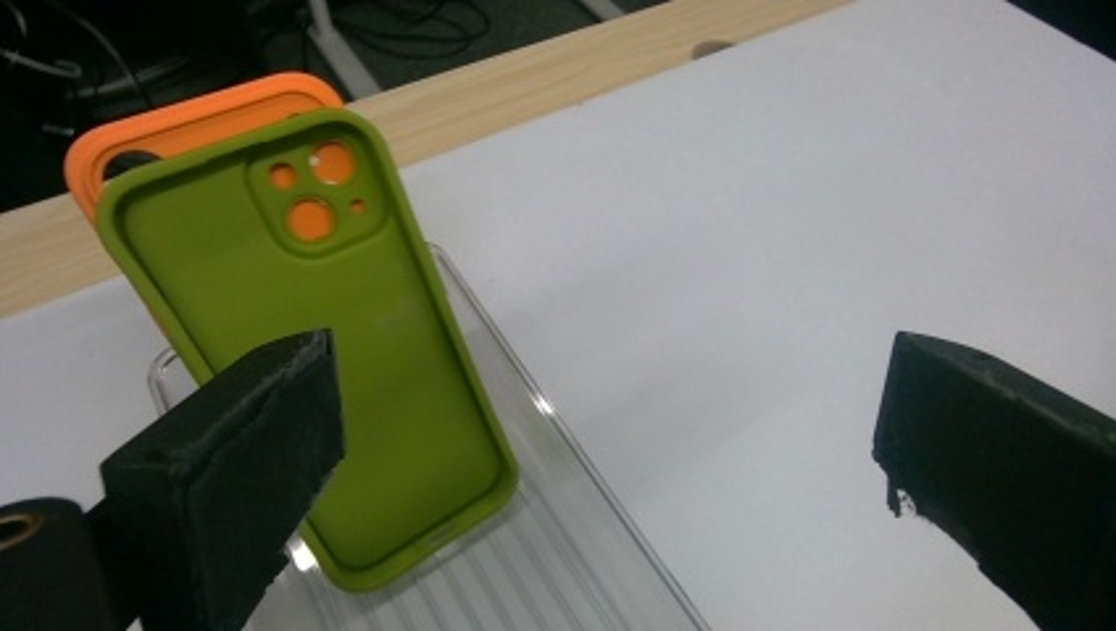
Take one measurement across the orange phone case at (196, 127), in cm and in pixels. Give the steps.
Actual span ≈ 7.3 cm
Opposite edges: (70, 186), (311, 74)
Apparent span = √((311 - 70)² + (186 - 74)²) = 266 px
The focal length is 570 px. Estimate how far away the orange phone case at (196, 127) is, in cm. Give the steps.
Distance from the camera = focal length · actual span / apparent span = 570 · 7.3 / 266 = 15.6 cm
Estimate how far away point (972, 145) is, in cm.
37.0
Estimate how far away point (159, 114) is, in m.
0.163
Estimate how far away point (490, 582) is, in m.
0.216
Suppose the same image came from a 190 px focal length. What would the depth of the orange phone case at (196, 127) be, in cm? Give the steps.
Distance from the camera = focal length · actual span / apparent span = 190 · 7.3 / 266 = 5.2 cm
